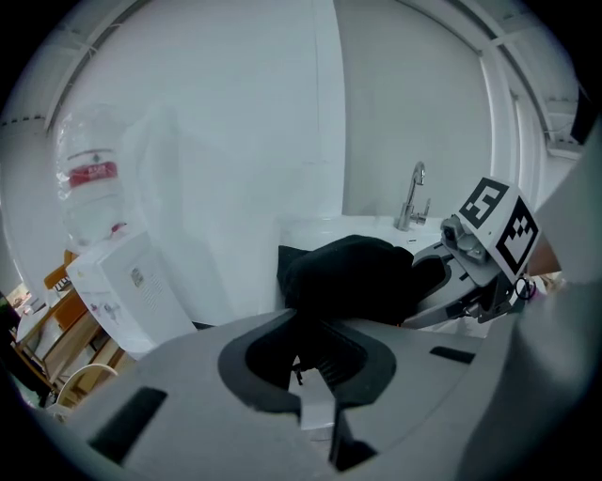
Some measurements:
From where the camera is, is the point at column 392, row 141 the more distant one compared to the point at column 185, row 292?
No.
From where the camera is, is the point at column 301, row 205 the more distant one compared to the point at column 388, row 189?
No.
From where the camera is, is the point at column 366, row 134 the more distant one compared to the point at column 184, row 297?
No.
Report the depth value at the point at column 393, row 162. Give it in millimetres.
It's roughly 586 millimetres from the lens.
